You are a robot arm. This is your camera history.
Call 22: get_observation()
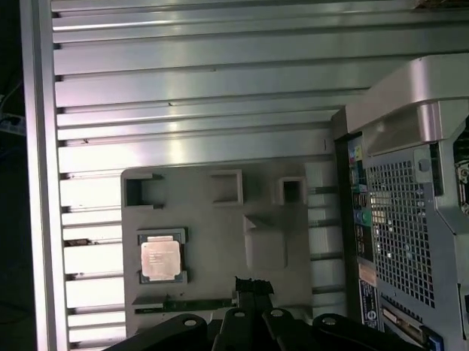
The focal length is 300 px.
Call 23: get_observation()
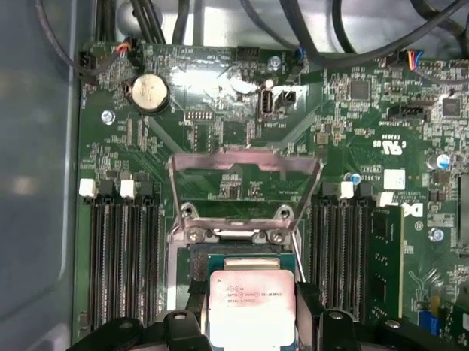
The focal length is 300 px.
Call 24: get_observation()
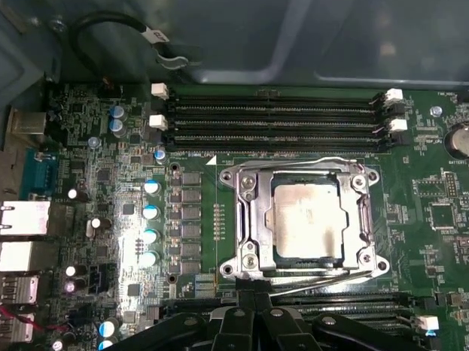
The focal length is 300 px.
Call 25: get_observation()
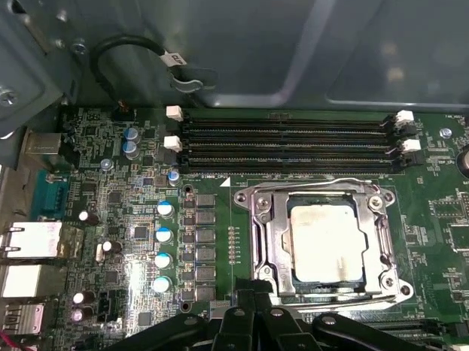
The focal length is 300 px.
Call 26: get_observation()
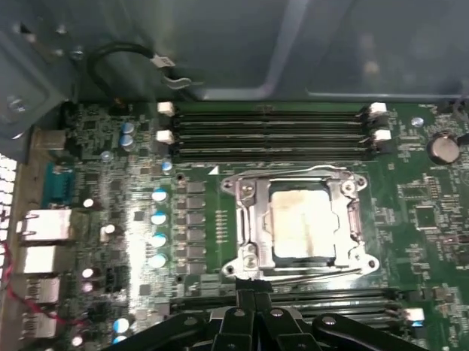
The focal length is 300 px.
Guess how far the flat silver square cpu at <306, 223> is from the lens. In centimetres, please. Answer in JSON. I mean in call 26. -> {"value_cm": 19.4}
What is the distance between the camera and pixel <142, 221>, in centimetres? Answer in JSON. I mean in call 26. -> {"value_cm": 19.5}
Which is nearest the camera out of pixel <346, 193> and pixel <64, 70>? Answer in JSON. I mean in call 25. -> {"value": "pixel <64, 70>"}
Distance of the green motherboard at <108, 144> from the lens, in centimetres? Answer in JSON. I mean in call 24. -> {"value_cm": 18.7}
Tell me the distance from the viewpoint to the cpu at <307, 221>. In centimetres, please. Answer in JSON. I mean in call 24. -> {"value_cm": 17.6}
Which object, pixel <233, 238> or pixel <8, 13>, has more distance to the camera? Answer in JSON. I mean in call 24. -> {"value": "pixel <233, 238>"}
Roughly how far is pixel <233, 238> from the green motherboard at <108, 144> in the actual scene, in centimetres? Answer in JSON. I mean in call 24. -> {"value_cm": 9.7}
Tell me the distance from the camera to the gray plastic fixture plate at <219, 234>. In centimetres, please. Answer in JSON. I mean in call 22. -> {"value_cm": 34.7}
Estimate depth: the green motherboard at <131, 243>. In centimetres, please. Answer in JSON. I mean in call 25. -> {"value_cm": 17.0}
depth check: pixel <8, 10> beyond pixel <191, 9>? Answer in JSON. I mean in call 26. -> {"value": false}
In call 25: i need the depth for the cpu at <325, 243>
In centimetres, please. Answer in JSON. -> {"value_cm": 17.0}
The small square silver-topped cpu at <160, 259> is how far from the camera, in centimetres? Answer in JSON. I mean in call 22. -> {"value_cm": 32.9}
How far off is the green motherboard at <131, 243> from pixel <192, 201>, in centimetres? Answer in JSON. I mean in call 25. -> {"value_cm": 4.2}
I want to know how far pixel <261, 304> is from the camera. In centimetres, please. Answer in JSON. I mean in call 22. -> {"value_cm": 13.5}
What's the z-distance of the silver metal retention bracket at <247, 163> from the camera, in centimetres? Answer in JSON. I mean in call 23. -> {"value_cm": 17.4}
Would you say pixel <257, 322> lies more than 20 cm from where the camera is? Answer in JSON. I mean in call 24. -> {"value": false}
